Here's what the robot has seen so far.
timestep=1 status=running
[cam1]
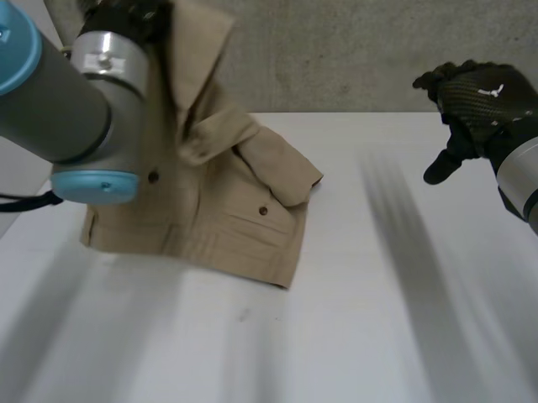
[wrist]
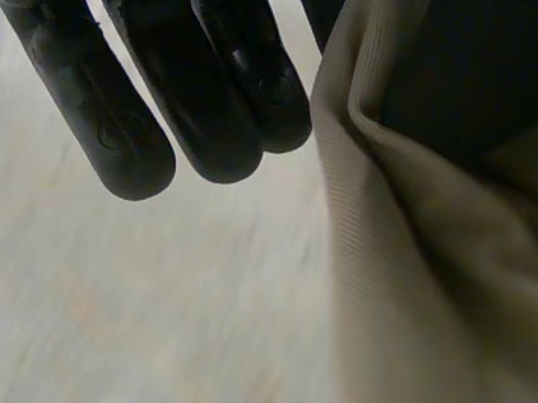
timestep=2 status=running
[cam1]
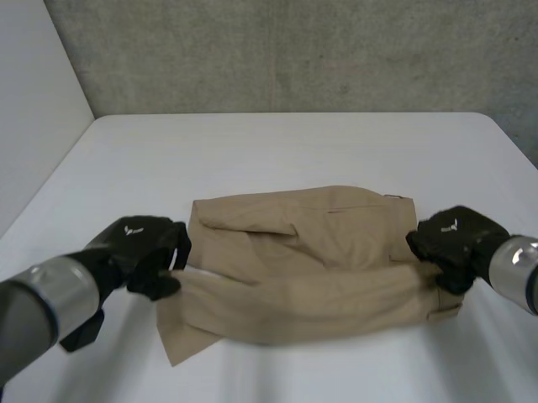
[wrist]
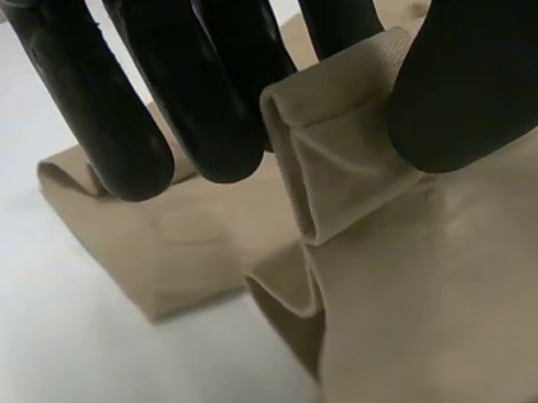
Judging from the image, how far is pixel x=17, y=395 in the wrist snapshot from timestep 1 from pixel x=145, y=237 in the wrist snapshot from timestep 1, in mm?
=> 189
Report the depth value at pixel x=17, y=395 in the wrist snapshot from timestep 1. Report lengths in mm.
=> 575
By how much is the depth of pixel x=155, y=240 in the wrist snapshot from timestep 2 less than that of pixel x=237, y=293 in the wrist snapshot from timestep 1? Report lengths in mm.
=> 267
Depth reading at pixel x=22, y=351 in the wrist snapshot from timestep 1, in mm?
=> 582
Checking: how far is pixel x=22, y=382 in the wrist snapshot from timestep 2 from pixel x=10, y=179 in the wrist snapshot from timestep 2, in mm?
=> 185
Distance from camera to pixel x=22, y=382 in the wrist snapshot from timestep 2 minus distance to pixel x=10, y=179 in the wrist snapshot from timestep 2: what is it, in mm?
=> -145
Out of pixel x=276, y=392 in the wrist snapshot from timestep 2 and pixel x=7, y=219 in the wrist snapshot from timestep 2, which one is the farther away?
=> pixel x=7, y=219 in the wrist snapshot from timestep 2
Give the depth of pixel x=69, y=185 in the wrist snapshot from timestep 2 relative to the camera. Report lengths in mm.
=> 366
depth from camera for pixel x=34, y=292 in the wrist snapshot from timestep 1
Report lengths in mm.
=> 592
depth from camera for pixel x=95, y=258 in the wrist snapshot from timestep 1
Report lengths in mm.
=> 594
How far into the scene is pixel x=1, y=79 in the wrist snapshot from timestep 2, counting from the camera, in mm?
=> 561
